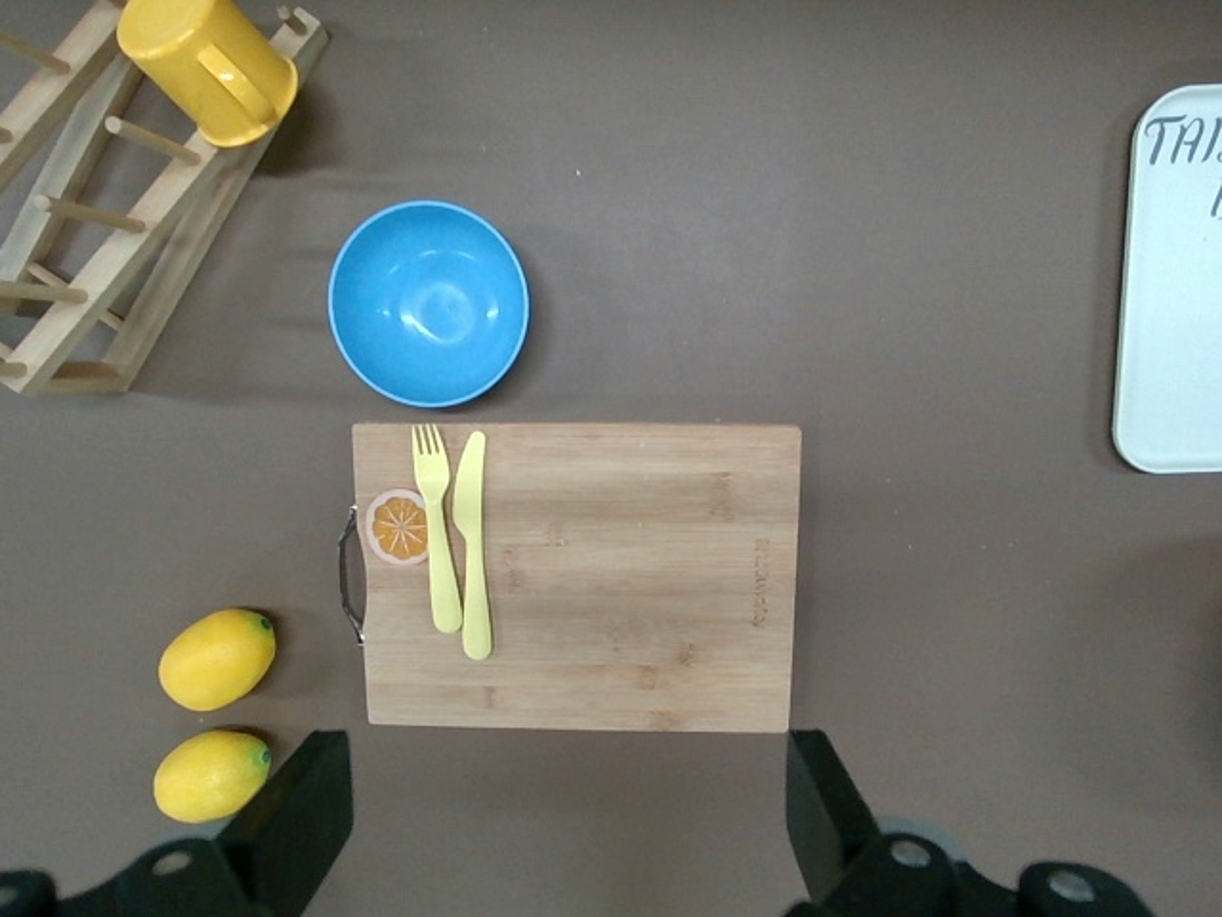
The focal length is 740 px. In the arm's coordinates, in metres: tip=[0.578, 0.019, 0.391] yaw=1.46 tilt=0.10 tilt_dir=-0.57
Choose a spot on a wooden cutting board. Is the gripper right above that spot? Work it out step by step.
Wooden cutting board: pixel (642, 539)
Where the gripper would land: (626, 460)
Offset right in the image ~ 0.011 m
Offset up in the image ~ -0.058 m
Image right, in the arm's axes = (cos(yaw), sin(yaw)) = (cos(1.46), sin(1.46)) = (0.111, 0.994)
Image up, in the arm's axes = (-sin(yaw), cos(yaw)) = (-0.994, 0.111)
Move = offset right * image right + offset up * image up = 0.011 * (0.111, 0.994) + (-0.058) * (-0.994, 0.111) = (0.059, 0.004) m
New position = tip + move = (0.578, 0.019) + (0.059, 0.004) = (0.637, 0.023) m
Distance to move = sqrt(0.059**2 + 0.004**2) = 0.059 m
Lined up (within 0.02 m)? 0.059 >= 0.02, so no
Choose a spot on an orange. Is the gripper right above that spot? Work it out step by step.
Orange: pixel (396, 533)
Where the gripper would land: (626, 460)
Offset right in the image ~ -0.170 m
Offset up in the image ~ -0.052 m
Image right, in the arm's axes = (cos(yaw), sin(yaw)) = (cos(1.46), sin(1.46)) = (0.111, 0.994)
Image up, in the arm's axes = (-sin(yaw), cos(yaw)) = (-0.994, 0.111)
Move = offset right * image right + offset up * image up = -0.170 * (0.111, 0.994) + (-0.052) * (-0.994, 0.111) = (0.033, -0.175) m
New position = tip + move = (0.578, 0.019) + (0.033, -0.175) = (0.611, -0.156) m
Distance to move = sqrt(0.033**2 + (-0.175)**2) = 0.178 m
Lined up (within 0.02 m)? 0.178 >= 0.02, so no
